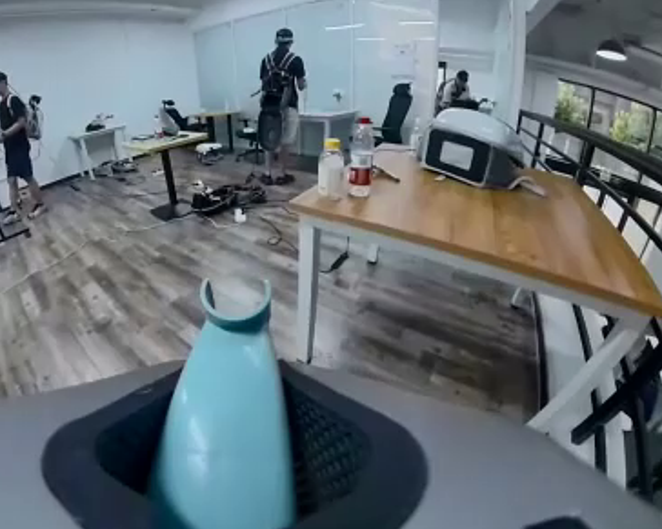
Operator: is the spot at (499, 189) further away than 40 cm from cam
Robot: yes
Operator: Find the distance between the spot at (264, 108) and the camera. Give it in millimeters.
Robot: 2586
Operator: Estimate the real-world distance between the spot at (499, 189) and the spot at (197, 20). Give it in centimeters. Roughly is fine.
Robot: 593
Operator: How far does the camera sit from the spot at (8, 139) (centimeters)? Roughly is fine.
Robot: 137
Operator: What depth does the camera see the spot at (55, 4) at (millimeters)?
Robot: 1449
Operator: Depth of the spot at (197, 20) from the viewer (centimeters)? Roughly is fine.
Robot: 363
